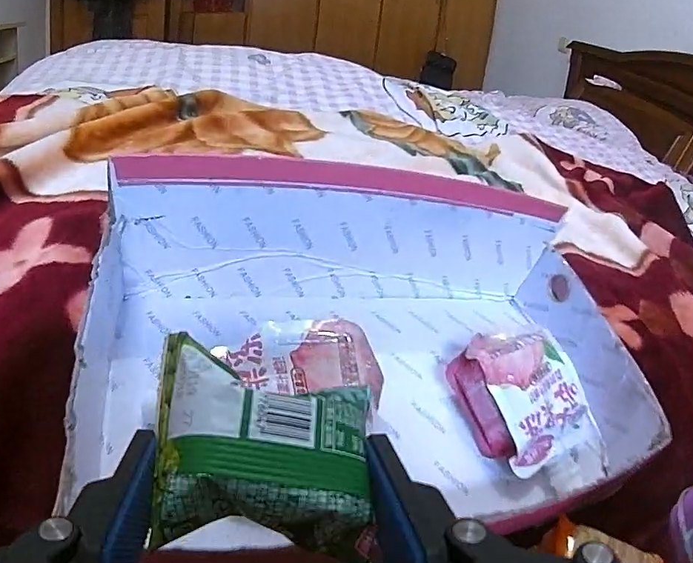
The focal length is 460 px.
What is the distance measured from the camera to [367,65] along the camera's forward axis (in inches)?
105.76

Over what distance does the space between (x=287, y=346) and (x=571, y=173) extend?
70.6cm

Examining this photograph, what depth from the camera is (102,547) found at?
61mm

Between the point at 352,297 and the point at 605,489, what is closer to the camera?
the point at 605,489

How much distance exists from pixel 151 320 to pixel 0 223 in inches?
6.96

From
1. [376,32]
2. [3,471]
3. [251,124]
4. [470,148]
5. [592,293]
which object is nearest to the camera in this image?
[3,471]

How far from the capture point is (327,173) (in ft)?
0.734

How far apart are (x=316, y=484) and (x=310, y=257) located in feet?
0.593

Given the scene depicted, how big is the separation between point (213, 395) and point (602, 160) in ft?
3.650

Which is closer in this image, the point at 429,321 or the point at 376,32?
the point at 429,321

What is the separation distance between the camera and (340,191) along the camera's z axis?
9.19 inches

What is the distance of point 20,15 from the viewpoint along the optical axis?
1915mm

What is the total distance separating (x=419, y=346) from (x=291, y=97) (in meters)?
0.643

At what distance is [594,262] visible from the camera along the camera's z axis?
463 mm

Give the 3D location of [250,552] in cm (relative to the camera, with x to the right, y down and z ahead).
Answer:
(-2.5, 7.6, 11.0)

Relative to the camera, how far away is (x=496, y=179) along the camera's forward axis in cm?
63.9

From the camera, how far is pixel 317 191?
23.0 centimetres

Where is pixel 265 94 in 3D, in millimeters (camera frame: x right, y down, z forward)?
(-133, -341, 763)

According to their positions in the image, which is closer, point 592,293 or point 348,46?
point 592,293

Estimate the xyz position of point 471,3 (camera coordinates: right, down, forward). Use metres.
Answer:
(0.919, -1.852, 2.555)

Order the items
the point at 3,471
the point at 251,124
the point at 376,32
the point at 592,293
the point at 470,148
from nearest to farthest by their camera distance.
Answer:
the point at 3,471
the point at 592,293
the point at 251,124
the point at 470,148
the point at 376,32

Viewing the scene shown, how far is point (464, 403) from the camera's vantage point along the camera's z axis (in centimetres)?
22.5

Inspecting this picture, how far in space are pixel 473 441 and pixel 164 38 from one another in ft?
10.795
